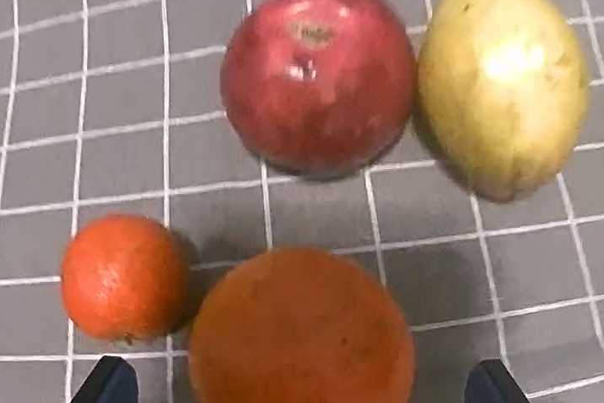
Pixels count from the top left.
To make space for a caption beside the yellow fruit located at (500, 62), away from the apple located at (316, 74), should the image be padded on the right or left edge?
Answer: right
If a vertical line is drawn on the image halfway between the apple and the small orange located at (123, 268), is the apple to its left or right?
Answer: right
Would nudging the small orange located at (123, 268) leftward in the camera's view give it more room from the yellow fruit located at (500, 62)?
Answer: yes
